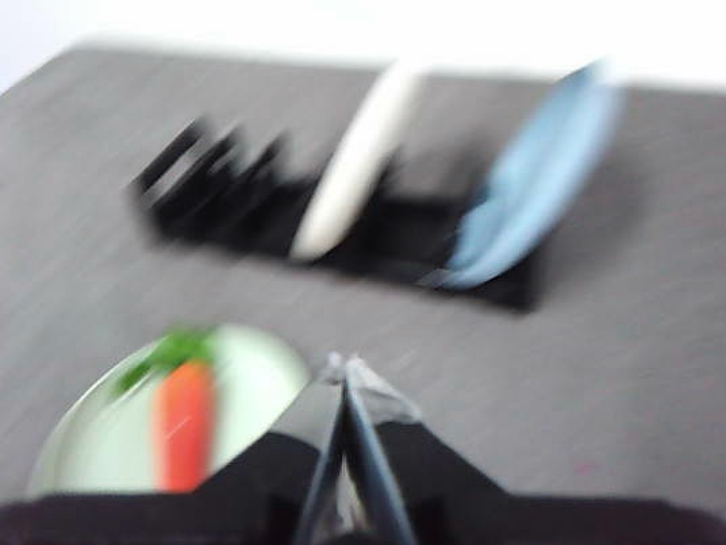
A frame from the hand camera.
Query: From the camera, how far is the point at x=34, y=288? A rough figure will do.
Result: 62 cm
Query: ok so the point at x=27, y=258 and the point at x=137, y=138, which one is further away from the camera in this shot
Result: the point at x=137, y=138
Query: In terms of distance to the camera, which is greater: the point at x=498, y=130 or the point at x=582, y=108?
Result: the point at x=498, y=130
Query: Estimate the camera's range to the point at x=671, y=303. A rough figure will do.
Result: 52 cm
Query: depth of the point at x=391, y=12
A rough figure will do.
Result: 79 cm
